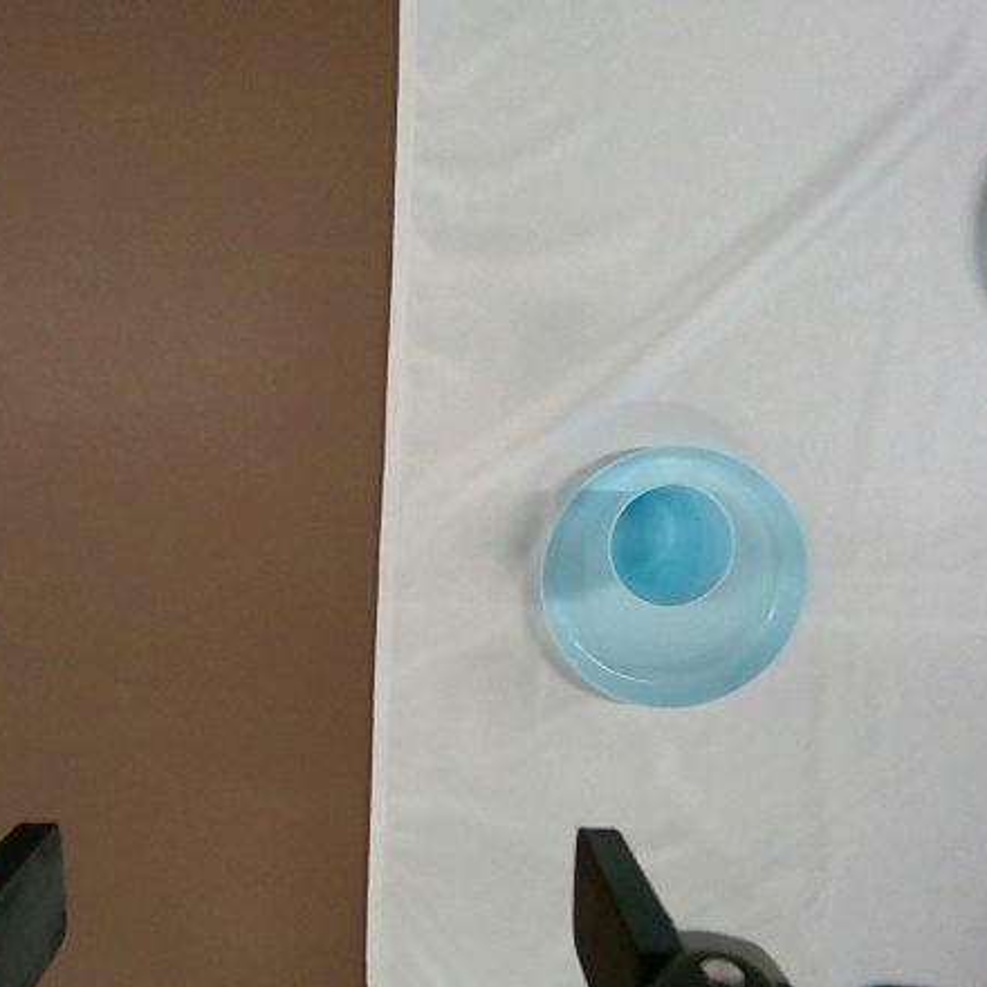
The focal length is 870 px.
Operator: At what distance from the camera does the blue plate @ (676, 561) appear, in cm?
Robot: Roughly 59.5 centimeters from the viewpoint.
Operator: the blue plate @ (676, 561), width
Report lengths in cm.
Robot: The blue plate @ (676, 561): about 18.5 centimeters.
